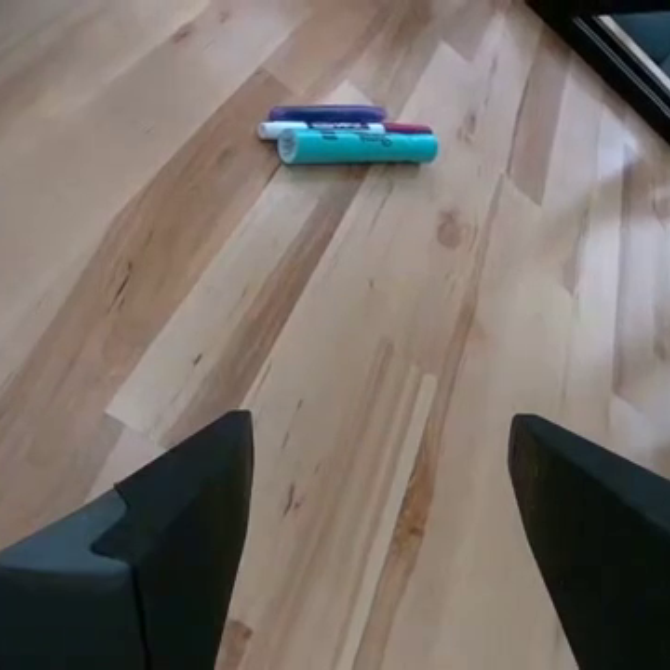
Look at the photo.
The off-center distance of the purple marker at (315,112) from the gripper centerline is 2.3 centimeters left.
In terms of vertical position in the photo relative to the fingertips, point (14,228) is further up.
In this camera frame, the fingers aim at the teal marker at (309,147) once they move up.
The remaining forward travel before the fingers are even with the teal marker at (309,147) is 24.9 centimeters.
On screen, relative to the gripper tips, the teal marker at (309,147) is higher.
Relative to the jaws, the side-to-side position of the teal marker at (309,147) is 2.6 centimeters left.
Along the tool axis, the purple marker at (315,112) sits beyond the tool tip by 27.8 centimeters.
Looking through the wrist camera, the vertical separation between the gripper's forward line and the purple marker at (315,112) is 6.1 centimeters up.
